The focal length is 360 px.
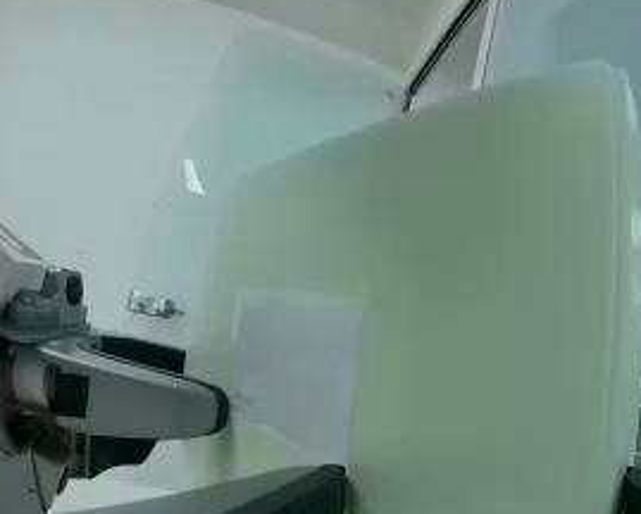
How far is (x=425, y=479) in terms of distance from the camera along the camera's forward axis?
7.8 centimetres

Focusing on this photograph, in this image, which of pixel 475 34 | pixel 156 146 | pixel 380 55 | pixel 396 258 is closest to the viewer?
pixel 396 258

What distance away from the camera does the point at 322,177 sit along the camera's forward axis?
0.443ft

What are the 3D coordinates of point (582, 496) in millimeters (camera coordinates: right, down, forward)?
(46, 47, 47)

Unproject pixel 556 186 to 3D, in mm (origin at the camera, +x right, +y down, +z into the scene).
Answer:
(51, -18, 69)

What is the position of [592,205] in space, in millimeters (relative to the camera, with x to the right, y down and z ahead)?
(55, -13, 61)

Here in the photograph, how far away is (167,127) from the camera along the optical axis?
1597 mm

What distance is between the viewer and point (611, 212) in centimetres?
5.7

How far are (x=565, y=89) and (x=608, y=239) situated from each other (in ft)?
0.141

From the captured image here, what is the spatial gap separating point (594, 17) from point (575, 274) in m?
0.625

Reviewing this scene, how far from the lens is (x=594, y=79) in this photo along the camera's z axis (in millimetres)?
67

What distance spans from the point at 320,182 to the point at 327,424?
0.083m

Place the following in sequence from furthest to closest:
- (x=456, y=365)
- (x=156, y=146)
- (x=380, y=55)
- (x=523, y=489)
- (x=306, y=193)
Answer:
(x=380, y=55) → (x=156, y=146) → (x=306, y=193) → (x=456, y=365) → (x=523, y=489)

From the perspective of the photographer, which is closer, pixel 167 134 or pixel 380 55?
pixel 167 134

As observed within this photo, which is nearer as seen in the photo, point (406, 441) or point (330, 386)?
point (406, 441)

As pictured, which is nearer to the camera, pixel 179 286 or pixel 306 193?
pixel 306 193

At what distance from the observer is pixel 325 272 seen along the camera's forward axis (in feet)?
0.401

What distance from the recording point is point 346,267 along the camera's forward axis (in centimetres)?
11.5

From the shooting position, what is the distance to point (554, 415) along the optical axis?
0.186ft

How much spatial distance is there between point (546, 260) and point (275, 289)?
0.099 m

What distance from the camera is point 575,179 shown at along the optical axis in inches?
2.57

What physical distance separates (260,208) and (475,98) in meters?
0.098

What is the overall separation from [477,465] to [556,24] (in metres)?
0.757
